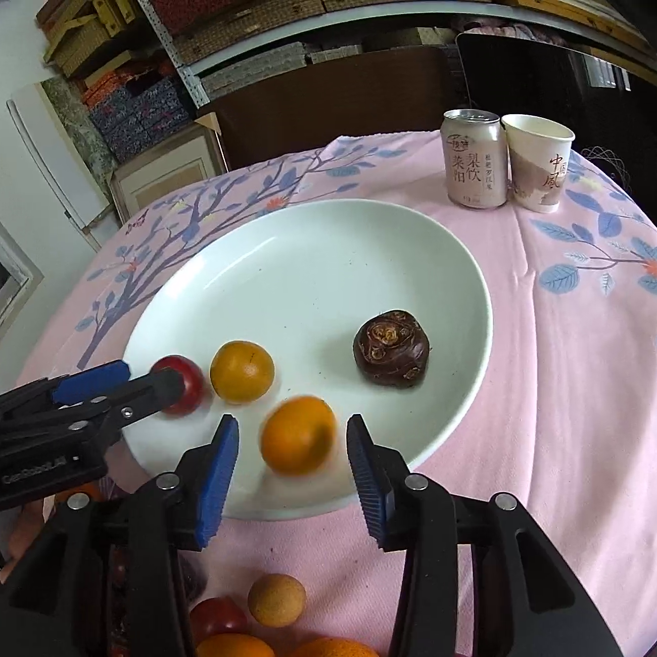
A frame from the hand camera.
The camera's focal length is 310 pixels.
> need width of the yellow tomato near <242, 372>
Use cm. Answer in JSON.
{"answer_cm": 3.8}
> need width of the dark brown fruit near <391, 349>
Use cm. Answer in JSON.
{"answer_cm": 4.1}
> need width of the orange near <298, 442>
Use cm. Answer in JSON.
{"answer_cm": 3.6}
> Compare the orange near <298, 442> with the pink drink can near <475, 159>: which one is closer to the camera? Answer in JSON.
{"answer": "orange"}
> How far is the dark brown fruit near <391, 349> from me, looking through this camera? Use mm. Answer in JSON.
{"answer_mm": 155}
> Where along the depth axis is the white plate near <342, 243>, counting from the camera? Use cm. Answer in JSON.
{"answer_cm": 25.0}
